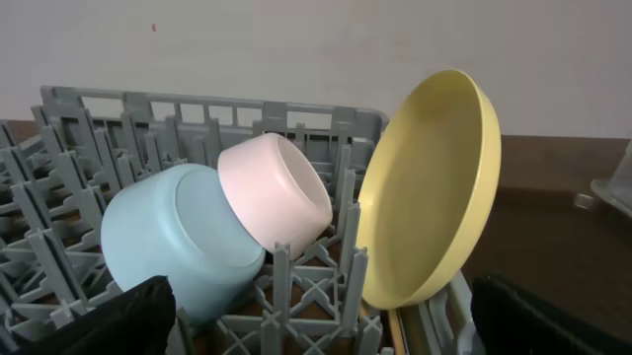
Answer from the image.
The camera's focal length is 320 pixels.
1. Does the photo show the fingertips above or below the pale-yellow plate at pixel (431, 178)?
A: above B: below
B
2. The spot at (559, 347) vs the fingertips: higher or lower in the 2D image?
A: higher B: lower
B
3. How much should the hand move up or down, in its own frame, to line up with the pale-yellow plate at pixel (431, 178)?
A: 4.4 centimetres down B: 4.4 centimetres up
A
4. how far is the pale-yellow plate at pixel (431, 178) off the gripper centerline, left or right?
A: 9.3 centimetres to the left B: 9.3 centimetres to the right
B
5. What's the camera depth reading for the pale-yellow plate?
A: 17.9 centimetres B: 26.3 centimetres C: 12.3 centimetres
B
